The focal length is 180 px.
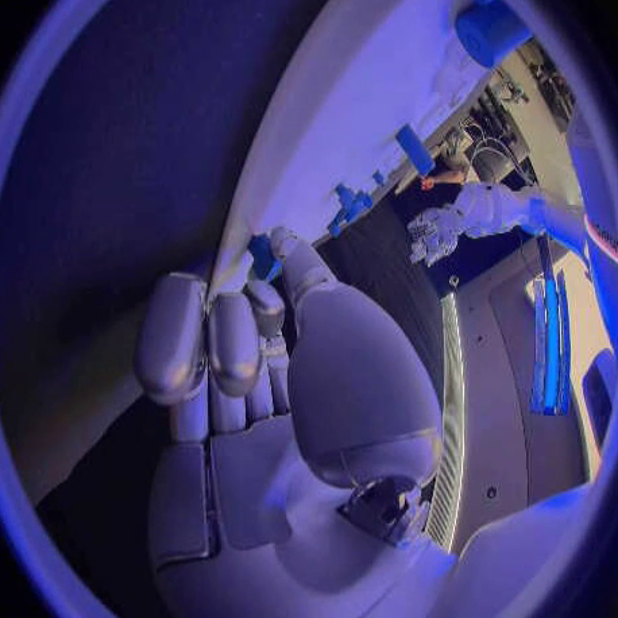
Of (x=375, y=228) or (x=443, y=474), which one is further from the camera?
(x=375, y=228)

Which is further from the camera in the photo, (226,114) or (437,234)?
(437,234)

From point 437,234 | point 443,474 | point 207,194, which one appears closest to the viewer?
point 207,194

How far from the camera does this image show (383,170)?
0.850ft

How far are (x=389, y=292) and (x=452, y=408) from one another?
114.5 centimetres

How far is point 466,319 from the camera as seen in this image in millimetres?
2000

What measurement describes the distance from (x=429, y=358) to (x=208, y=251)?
6.069 feet

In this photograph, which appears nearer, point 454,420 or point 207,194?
point 207,194

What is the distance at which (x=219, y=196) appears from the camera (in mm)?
73

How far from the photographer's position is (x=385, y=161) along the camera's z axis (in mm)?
200

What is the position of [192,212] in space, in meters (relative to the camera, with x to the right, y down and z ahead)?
(-0.052, -0.035, 0.067)

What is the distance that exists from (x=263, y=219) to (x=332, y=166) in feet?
0.158

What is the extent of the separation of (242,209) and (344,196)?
0.077 m

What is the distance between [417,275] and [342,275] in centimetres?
145.3

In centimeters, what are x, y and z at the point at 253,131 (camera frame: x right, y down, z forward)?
(-2.2, -5.7, 5.7)

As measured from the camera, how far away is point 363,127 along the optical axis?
0.243 feet

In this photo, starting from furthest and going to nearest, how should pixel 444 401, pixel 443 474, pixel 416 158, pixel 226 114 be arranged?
pixel 444 401, pixel 443 474, pixel 416 158, pixel 226 114

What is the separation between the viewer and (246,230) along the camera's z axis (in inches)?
4.14

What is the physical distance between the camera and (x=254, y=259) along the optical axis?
124mm

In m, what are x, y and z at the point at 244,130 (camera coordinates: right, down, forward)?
(-0.024, -0.055, 0.054)

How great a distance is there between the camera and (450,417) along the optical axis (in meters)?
1.276

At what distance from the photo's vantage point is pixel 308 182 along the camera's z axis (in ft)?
0.290

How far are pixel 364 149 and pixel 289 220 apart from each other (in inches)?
2.60
